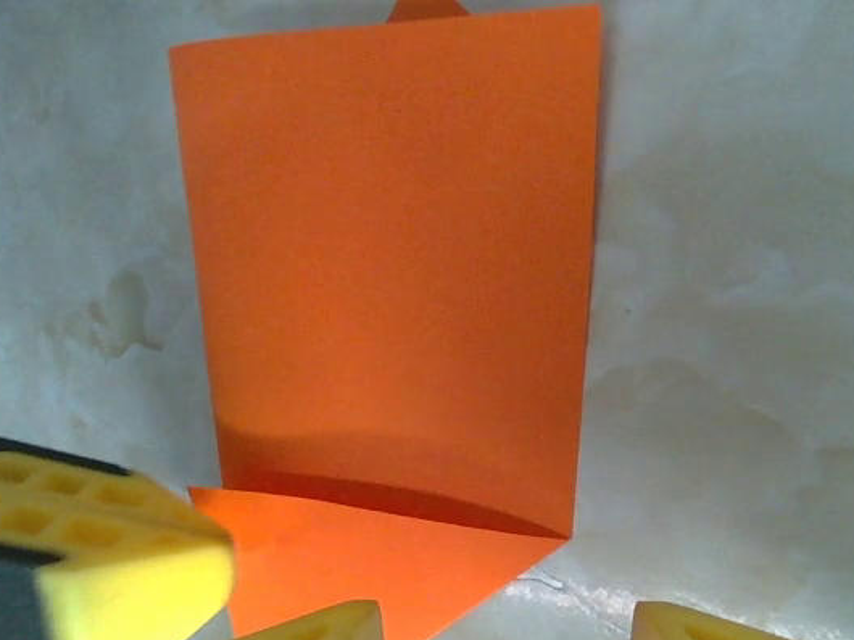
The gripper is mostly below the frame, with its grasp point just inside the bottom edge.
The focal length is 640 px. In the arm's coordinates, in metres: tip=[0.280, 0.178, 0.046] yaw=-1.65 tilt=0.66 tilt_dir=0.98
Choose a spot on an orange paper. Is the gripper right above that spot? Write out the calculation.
Orange paper: pixel (392, 176)
Going straight down, the gripper lands at: (613, 551)
Error right in the image ~ -0.048 m
Error up in the image ~ 0.074 m
Image right, in the arm's axes = (cos(yaw), sin(yaw)) = (cos(-1.65), sin(-1.65)) = (-0.079, -0.997)
Image up, in the arm's axes = (-sin(yaw), cos(yaw)) = (0.997, -0.079)
Move = error right * image right + error up * image up = -0.048 * (-0.079, -0.997) + 0.074 * (0.997, -0.079) = (0.078, 0.042) m
Goal = tip + move = (0.280, 0.178) + (0.078, 0.042) = (0.358, 0.220) m
Length of the move = sqrt(0.078**2 + 0.042**2) = 0.089 m
Lined up (within 0.02 m)? 0.089 >= 0.02, so no
